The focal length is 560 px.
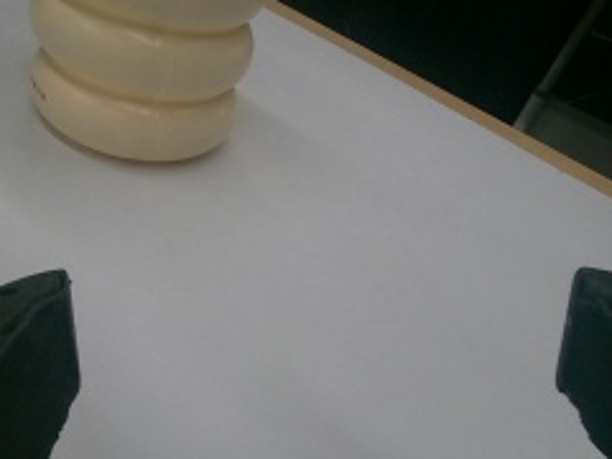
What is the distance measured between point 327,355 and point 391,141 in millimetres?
208

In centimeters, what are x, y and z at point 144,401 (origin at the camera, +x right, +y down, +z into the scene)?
(-5.1, 5.4, 16.7)

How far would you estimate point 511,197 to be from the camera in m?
0.370

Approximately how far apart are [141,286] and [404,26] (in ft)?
5.727

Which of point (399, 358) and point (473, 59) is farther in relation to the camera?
point (473, 59)

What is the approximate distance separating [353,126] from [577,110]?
1.522m

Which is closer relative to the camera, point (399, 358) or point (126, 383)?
point (126, 383)

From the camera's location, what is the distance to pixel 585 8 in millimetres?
1536

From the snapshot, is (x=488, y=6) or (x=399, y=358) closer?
(x=399, y=358)

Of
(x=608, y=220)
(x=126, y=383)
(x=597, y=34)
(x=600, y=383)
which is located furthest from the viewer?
(x=597, y=34)

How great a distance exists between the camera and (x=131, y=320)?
19.1 cm

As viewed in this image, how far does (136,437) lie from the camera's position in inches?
6.19

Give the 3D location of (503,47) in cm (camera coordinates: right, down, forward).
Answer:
(57.0, -52.7, 167.7)

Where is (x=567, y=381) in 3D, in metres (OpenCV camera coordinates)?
(0.041, 0.024, 0.088)

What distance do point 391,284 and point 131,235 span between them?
0.117 meters

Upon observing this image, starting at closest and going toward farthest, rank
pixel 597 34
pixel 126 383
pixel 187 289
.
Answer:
pixel 126 383, pixel 187 289, pixel 597 34

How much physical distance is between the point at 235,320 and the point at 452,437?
89 millimetres

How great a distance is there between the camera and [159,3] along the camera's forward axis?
21.6cm

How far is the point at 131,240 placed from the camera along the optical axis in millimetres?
223

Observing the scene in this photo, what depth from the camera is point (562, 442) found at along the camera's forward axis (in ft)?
0.699

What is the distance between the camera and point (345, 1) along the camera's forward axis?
1.822 m

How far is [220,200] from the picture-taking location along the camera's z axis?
0.870ft

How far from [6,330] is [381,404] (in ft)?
0.502
